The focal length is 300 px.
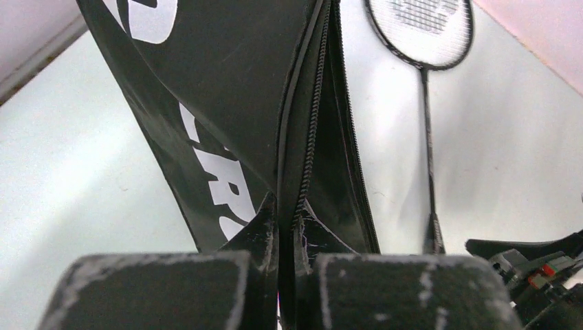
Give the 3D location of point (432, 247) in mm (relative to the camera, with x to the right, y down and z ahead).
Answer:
(177, 104, 374)

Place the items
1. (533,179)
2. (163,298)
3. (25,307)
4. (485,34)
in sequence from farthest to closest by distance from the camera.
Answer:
(485,34)
(533,179)
(25,307)
(163,298)

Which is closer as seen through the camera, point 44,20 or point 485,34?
point 44,20

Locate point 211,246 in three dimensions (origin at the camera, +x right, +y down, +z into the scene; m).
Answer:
(-0.076, 0.074, 0.272)

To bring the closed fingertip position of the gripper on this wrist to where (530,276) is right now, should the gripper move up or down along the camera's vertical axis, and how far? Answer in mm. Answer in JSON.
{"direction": "down", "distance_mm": 61}

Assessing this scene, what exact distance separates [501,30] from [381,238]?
0.429 meters

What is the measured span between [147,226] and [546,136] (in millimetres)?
597

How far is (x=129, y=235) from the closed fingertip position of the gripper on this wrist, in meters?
0.207

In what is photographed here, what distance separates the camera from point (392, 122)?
0.395m

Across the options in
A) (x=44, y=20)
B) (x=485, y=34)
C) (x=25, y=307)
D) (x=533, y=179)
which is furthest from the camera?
(x=485, y=34)

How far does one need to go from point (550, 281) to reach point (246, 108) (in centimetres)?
23.3

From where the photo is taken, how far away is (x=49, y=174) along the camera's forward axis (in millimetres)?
270

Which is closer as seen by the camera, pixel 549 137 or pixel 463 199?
pixel 463 199

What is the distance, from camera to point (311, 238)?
90 millimetres

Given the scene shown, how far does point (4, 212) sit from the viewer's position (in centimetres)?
25.5

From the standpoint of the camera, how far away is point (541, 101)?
492 mm

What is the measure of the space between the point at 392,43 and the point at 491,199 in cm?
26.4

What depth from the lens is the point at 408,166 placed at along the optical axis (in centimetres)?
38.8

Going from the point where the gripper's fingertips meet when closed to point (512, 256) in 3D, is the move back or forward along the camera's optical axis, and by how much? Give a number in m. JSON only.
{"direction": "forward", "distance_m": 0.062}

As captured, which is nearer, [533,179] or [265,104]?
[265,104]

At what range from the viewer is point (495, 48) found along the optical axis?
0.485 metres

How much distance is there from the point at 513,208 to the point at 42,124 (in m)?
0.588

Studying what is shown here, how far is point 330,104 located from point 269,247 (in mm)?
66

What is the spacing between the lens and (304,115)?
0.362 feet

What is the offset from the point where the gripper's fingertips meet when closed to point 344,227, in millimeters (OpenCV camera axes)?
(31, 16, 14)

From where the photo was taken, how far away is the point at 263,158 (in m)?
0.132

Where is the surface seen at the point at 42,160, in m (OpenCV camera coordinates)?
(-0.233, -0.005, 0.271)
